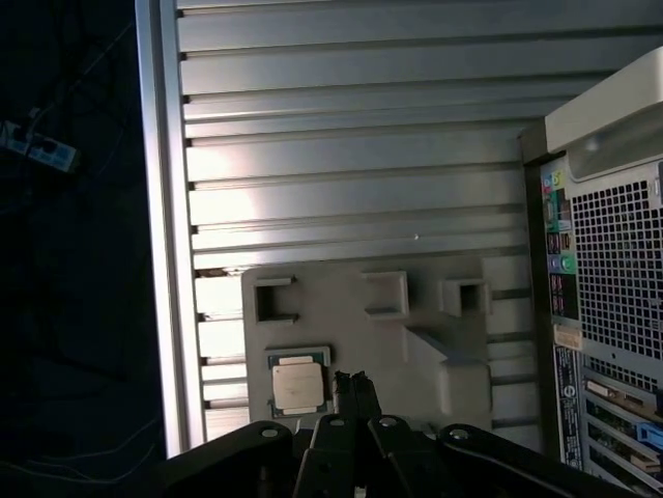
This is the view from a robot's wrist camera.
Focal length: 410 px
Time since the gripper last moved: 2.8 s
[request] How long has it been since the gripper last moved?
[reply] It has been 2.8 s since the gripper last moved.
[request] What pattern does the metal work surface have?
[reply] Parallel grooves
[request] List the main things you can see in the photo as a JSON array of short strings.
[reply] ["grooved metal table", "grey fixture plate", "processor chip", "computer case", "black gripper", "power strip", "cables"]
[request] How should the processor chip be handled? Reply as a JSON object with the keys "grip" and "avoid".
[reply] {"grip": "hold it gently by its edges", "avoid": "touching the contacts or pressing hard on it"}
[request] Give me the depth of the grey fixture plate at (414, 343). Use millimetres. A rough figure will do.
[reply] 333
